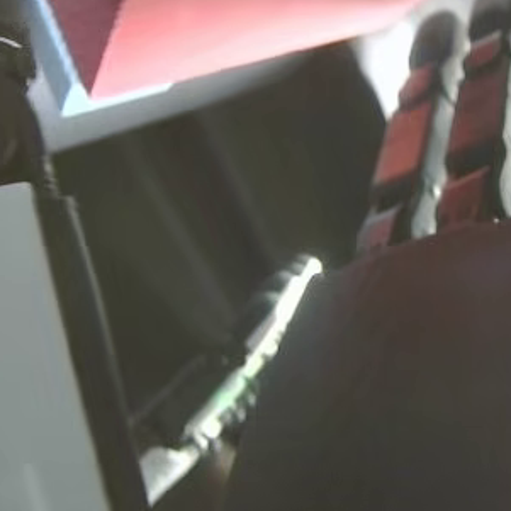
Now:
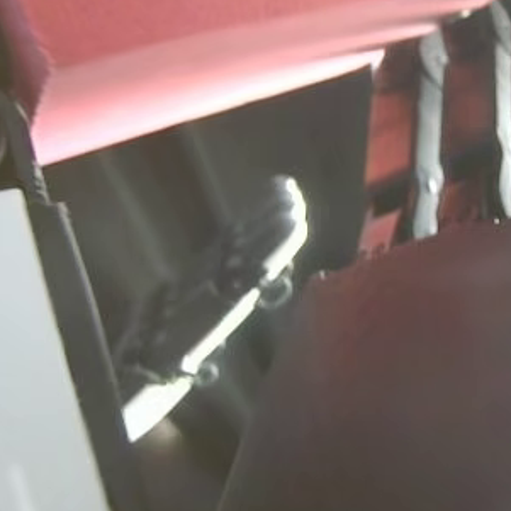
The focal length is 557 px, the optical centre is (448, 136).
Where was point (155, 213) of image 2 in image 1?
[219, 264]
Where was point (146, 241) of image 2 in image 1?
[213, 290]
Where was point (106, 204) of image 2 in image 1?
[177, 260]
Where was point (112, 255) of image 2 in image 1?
[186, 304]
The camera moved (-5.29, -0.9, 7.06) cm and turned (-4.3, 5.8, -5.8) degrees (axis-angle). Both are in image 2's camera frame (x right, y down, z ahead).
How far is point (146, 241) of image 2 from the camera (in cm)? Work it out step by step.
Same point in image 1: (213, 290)
Lens distortion: small
With the camera's turn undone = (213, 290) rotated by (4.3, -5.8, 5.8) degrees = (135, 224)
Parallax in y = 224 - 241 = -17 px
Pixels from centre = 224 - 136 = 88 px
Depth = (focal length × move down - pixels from centre × move ahead) / parallax = (557 × (-0.9) - 88 × 7.06) / (-17) = (-501.3 - 621.28) / (-17) = -1122.58 / (-17) = 66.0 cm
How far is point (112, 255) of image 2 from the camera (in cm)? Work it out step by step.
Same point in image 1: (186, 304)
Lens distortion: small
With the camera's turn undone = (186, 304) rotated by (4.3, -5.8, 5.8) degrees = (105, 236)
Parallax in y = 236 - 255 = -19 px
Pixels from centre = 236 - 136 = 100 px
Depth = (focal length × move down - pixels from centre × move ahead) / parallax = (557 × (-0.9) - 100 × 7.06) / (-19) = (-501.3 - 706) / (-19) = -1207.3 / (-19) = 63.5 cm
